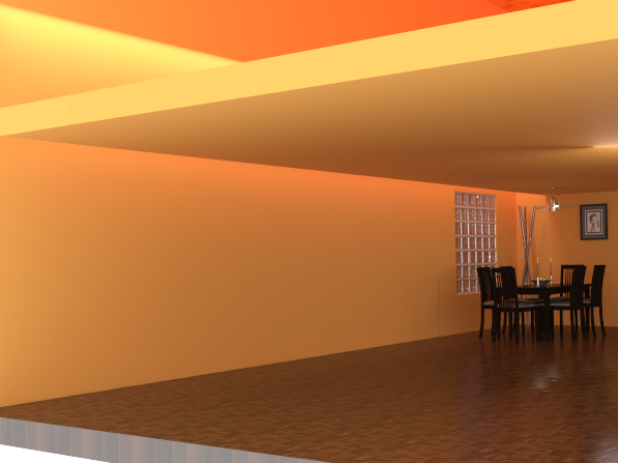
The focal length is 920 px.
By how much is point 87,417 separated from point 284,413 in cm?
118

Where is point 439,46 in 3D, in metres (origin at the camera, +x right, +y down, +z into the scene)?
(0.54, -0.77, 3.81)

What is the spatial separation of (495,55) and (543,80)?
572 mm

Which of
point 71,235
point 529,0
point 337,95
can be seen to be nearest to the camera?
point 337,95

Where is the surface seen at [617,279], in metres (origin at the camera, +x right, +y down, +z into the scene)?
(3.89, 0.60, 11.34)

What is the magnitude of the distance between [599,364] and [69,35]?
4.89 metres

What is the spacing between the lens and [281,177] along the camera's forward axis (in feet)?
27.7

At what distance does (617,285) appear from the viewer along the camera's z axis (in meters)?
11.3

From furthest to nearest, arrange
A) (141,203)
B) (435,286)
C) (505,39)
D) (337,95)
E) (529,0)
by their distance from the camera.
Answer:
1. (529,0)
2. (435,286)
3. (141,203)
4. (337,95)
5. (505,39)

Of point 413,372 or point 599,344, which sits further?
point 599,344

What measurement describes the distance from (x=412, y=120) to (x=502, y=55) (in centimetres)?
168

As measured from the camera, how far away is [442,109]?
4.90 meters

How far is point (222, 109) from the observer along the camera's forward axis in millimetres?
4833

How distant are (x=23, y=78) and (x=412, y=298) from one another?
516 cm

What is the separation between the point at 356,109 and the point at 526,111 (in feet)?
3.11

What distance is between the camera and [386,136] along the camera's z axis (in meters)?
5.95

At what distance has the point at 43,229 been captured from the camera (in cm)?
646

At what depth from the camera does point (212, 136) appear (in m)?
5.86

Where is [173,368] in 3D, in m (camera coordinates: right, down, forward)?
(-1.07, 1.08, 7.33)

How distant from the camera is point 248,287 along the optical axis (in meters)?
8.05

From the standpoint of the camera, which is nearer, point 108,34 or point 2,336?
point 2,336

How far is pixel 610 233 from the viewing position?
37.5 feet
